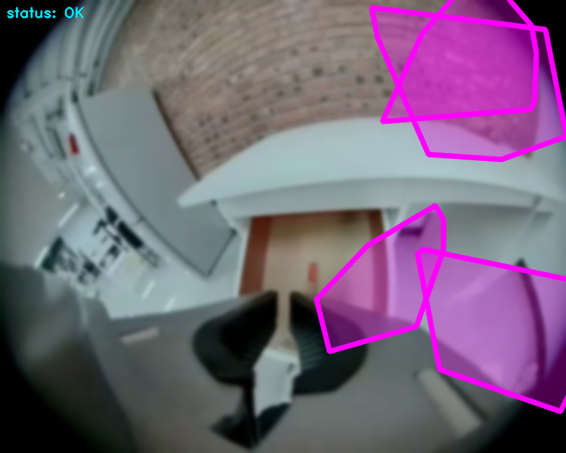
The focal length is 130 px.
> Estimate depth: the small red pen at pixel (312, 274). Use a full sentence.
The small red pen at pixel (312, 274) is at a depth of 308 millimetres.
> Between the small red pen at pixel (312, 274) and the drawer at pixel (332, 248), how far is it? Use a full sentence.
The small red pen at pixel (312, 274) lies at a distance from the drawer at pixel (332, 248) of about 85 millimetres.
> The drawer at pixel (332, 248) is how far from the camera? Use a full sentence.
The distance between the lens and the drawer at pixel (332, 248) is 327 millimetres.
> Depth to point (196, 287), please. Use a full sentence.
Measured from the camera, point (196, 287) is 989 millimetres away.
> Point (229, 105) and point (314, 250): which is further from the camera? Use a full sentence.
Of point (229, 105) and point (314, 250), the one with the larger depth is point (229, 105).
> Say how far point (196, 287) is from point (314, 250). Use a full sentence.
The straight-line distance between point (196, 287) and point (314, 250) is 1176 millimetres.
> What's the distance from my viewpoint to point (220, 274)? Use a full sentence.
From where the picture was taken, point (220, 274) is about 1019 millimetres away.
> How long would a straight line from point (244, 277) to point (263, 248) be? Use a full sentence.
The straight-line distance between point (244, 277) and point (263, 248) is 99 millimetres.
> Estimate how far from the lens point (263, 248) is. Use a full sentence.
The estimated depth of point (263, 248) from the camera is 354 millimetres.
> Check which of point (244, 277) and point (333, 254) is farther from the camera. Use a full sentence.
Of point (244, 277) and point (333, 254), the more remote from the camera is point (333, 254).
